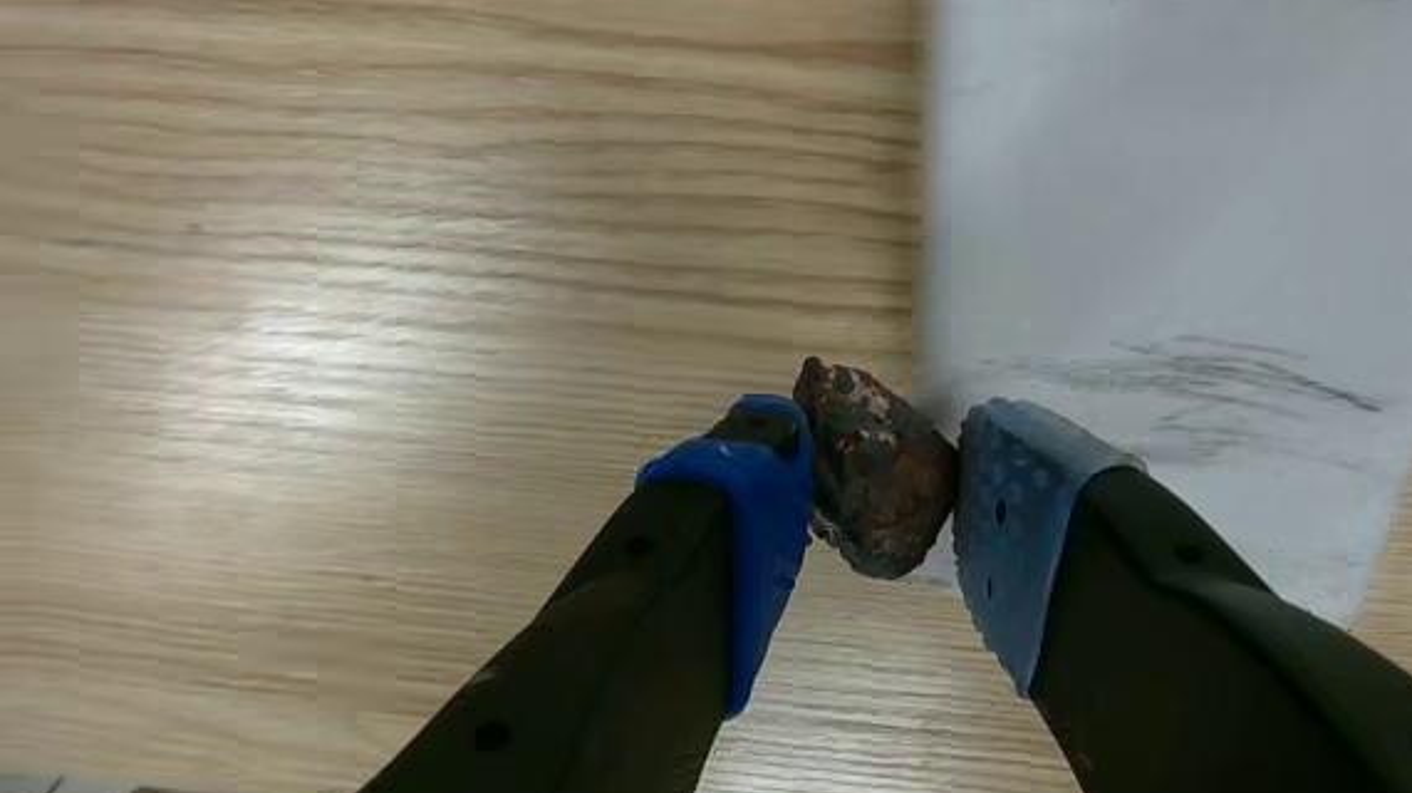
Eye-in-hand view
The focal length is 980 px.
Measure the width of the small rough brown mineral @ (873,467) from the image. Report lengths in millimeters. 20 millimeters
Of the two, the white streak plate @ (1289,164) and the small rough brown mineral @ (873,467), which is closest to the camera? the white streak plate
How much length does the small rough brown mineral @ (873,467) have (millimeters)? 29 millimeters
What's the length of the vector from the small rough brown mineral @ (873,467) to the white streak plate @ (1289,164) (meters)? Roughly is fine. 0.06 meters
